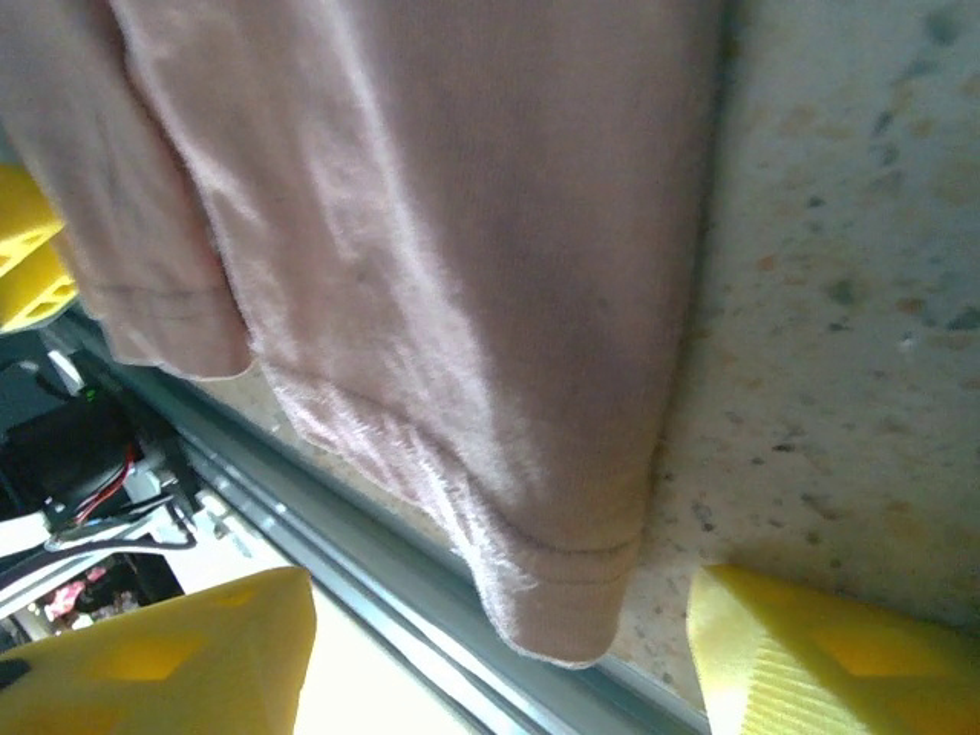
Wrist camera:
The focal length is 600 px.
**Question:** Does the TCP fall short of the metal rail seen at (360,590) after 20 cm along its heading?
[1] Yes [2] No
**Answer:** 2

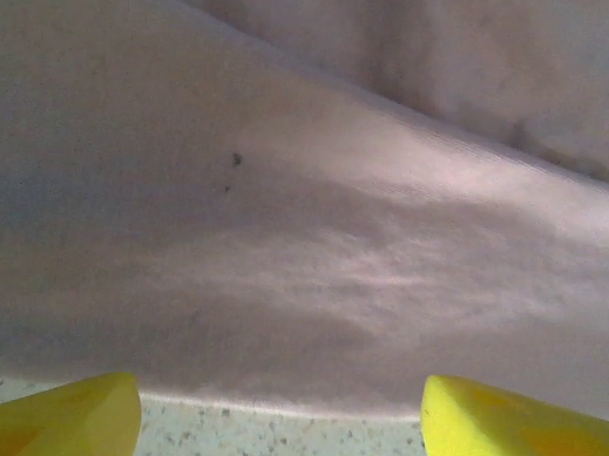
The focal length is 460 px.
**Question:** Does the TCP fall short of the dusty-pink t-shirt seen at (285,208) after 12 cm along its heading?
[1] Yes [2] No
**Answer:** 2

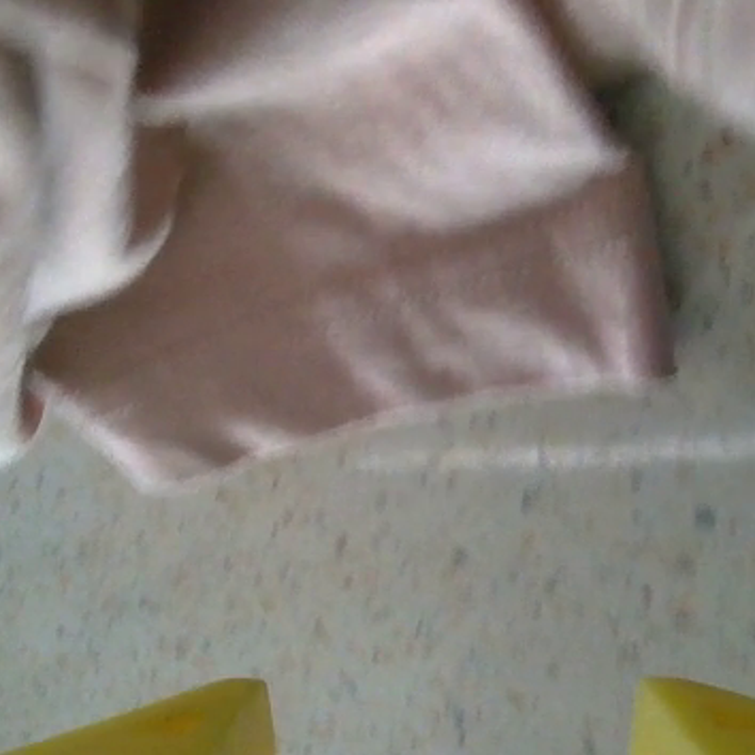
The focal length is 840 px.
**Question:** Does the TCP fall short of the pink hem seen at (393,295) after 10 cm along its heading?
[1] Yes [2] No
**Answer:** 2

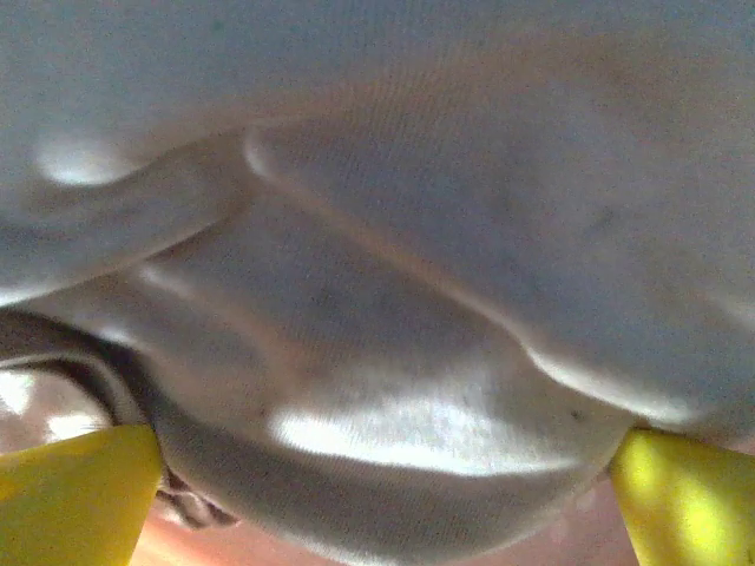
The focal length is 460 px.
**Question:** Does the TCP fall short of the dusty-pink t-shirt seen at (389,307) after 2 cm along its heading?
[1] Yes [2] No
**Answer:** 2

